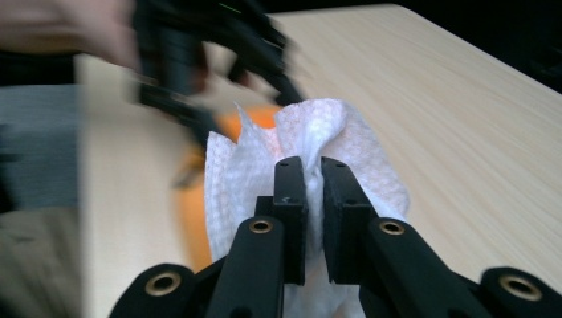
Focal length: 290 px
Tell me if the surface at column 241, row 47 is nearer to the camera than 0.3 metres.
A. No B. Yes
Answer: B
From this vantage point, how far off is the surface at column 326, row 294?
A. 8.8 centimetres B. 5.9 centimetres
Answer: A
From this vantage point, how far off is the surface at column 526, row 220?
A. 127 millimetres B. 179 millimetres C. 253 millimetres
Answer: C
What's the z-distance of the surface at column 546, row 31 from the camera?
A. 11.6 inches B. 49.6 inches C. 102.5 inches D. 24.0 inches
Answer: B
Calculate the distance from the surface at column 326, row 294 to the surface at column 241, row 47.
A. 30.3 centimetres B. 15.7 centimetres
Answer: B
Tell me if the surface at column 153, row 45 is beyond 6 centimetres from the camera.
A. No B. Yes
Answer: B
